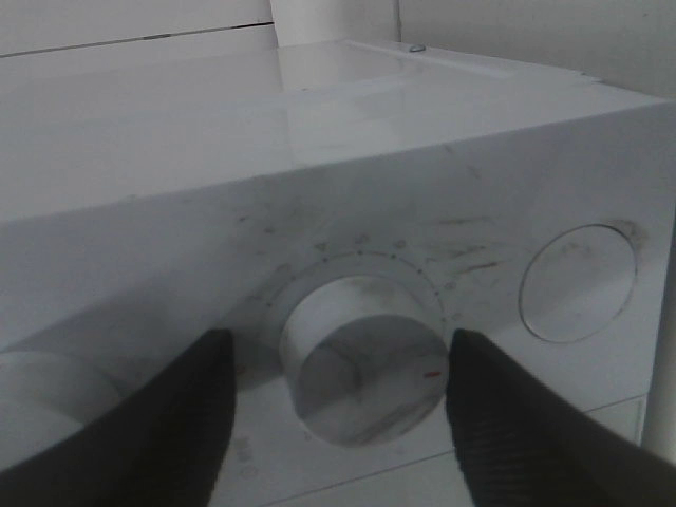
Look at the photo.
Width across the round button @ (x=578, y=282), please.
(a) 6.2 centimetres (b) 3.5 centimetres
b
